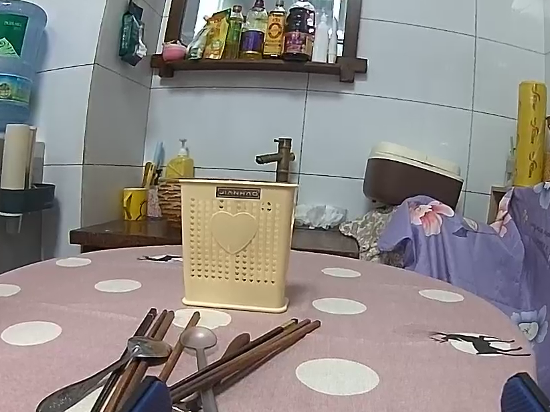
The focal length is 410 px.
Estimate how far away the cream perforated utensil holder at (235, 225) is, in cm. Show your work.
Real size ≈ 13.2 cm
Edge pixels: (182, 241), (290, 248)
Apparent size = sqrt((290 - 182)^2 + (248 - 241)^2) = 108 px
Depth = focal length * real size / apparent size = 410 * 13.2 / 108 = 50.1 cm
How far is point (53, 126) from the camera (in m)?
0.963
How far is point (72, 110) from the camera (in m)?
0.958
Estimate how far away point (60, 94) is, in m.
0.945
